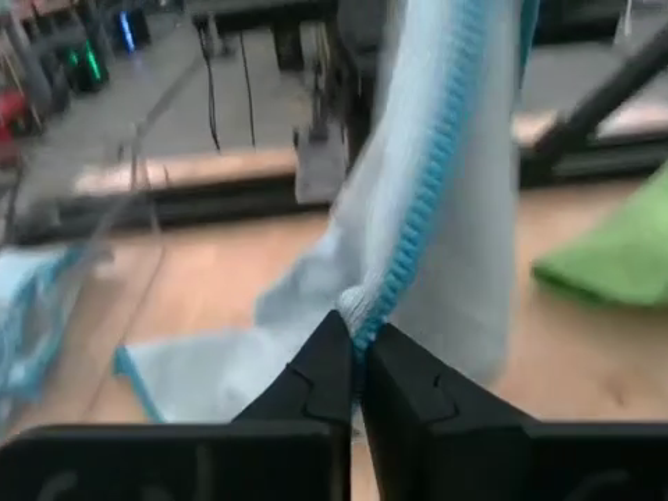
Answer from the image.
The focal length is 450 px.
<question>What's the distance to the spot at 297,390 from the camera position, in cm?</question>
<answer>6.6 cm</answer>
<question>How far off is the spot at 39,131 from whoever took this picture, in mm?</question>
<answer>3130 mm</answer>
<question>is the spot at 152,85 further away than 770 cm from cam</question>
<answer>Nope</answer>
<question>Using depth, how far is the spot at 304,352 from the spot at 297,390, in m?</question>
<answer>0.015 m</answer>
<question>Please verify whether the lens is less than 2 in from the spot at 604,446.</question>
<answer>Yep</answer>
